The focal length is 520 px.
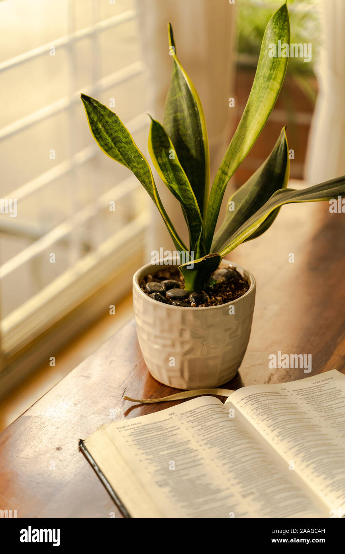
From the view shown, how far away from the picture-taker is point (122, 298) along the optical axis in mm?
2043

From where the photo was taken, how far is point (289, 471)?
619 millimetres

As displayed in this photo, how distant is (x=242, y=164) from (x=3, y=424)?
205 centimetres

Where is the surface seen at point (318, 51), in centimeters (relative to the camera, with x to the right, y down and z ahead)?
(73, -113, 262)

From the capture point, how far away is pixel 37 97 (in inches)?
69.6

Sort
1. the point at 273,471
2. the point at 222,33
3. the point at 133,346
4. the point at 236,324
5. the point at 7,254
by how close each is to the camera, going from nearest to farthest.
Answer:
the point at 273,471
the point at 236,324
the point at 133,346
the point at 222,33
the point at 7,254

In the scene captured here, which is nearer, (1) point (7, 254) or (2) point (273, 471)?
(2) point (273, 471)

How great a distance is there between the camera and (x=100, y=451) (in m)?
0.65

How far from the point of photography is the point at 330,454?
25.0 inches

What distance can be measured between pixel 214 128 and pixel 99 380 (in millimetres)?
967

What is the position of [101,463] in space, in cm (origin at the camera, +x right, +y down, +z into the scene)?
(-9, 23, 64)

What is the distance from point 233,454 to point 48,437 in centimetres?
25

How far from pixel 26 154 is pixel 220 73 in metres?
0.72

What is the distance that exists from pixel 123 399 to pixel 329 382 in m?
0.31

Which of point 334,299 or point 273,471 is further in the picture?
point 334,299

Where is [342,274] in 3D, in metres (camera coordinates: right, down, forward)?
(0.37, -0.01, 1.13)

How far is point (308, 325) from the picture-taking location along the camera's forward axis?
0.95 m

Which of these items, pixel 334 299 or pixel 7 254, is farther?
pixel 7 254

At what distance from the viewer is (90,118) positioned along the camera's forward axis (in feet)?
2.13

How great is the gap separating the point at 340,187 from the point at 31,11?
1.42 metres

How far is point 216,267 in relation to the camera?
734 millimetres

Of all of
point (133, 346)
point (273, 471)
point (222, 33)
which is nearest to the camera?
point (273, 471)

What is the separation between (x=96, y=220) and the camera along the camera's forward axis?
83.6 inches
